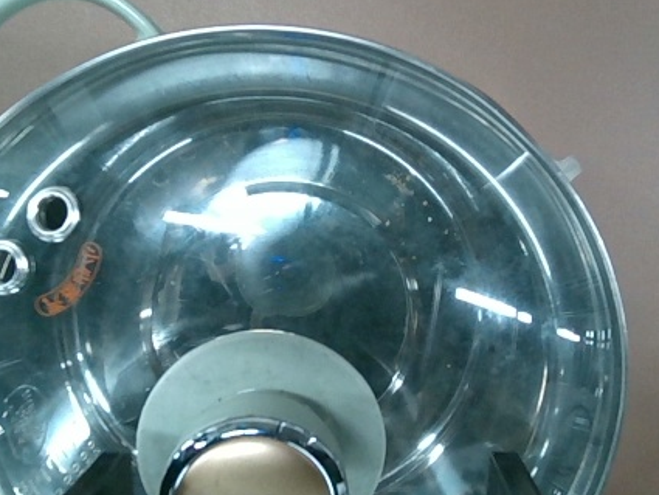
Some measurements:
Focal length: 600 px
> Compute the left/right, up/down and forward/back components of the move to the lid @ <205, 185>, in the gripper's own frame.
left: 3.8 cm, up: 7.6 cm, forward: 4.5 cm
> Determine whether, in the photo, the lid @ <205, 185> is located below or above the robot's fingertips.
above
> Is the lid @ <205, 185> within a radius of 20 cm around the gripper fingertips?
yep
